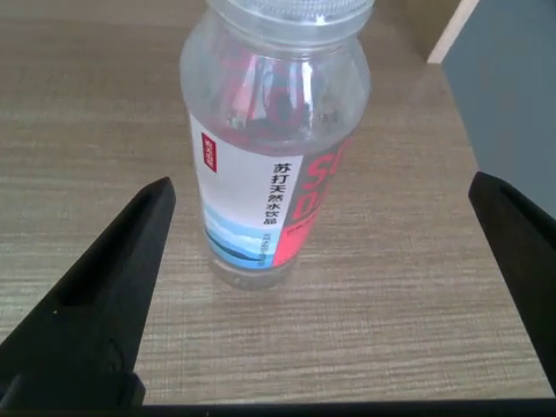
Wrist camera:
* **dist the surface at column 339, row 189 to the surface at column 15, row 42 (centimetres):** 29.7
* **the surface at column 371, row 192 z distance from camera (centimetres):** 29.2
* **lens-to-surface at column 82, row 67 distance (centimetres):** 31.5
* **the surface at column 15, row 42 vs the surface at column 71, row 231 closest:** surface at column 71, row 231
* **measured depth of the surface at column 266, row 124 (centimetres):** 10.1
